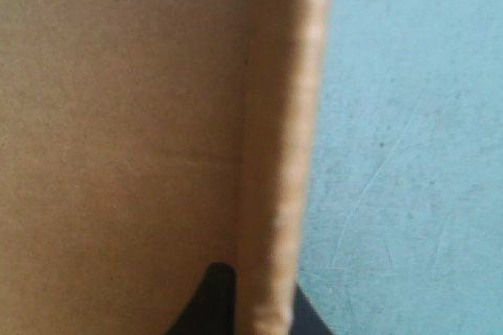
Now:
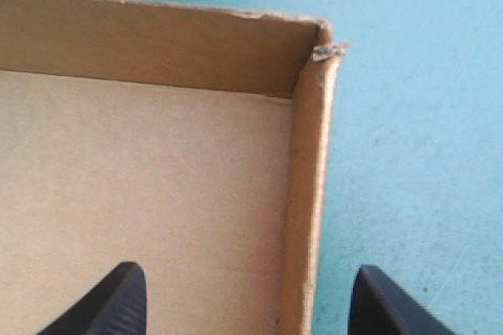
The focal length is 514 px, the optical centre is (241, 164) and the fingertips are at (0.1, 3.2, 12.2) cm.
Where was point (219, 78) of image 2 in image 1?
out of view
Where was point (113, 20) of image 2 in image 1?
out of view
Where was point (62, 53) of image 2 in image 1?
out of view
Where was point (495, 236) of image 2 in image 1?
[445, 89]
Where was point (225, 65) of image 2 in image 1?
out of view
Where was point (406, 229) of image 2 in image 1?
[361, 86]
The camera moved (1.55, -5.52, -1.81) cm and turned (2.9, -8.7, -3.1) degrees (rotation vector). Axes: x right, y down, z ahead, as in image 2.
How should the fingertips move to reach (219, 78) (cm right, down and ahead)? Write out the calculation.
Same point in image 1: out of view, so can't triangulate
Estimated depth ≈ 25.7 cm
Right of the camera = (x − centre x) × depth / focal length = (219 − 241) × 25.7 / 514 = -1.1 cm
Down from the camera = (y − centre y) × depth / focal length = (78 − 164) × 25.7 / 514 = -4.3 cm
Offset = (right, down, depth) − fingertips = (-1.1, -4.3, 25.7) − (0.1, 3.2, 12.2) = (-1.2, -7.5, 13.5) cm
Between the fingers? no
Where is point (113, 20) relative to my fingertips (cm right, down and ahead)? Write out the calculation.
Same point in image 1: out of view, so can't triangulate
Estimated depth ≈ 19.9 cm
Right of the camera = (x − centre x) × depth / focal length = (113 − 241) × 19.9 / 514 = -5.0 cm
Down from the camera = (y − centre y) × depth / focal length = (20 − 164) × 19.9 / 514 = -5.6 cm
Offset = (right, down, depth) − fingertips = (-5.0, -5.6, 19.9) − (0.1, 3.2, 12.2) = (-5.1, -8.8, 7.7) cm
Between the fingers? no
